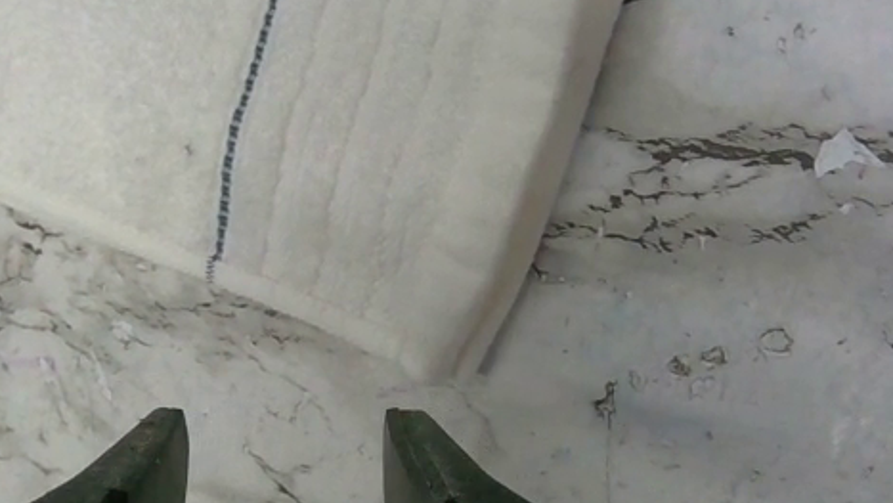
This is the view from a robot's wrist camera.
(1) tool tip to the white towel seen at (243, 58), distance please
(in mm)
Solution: 97 millimeters.
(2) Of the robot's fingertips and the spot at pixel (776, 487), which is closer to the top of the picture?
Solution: The robot's fingertips.
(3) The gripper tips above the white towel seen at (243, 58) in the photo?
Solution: No.
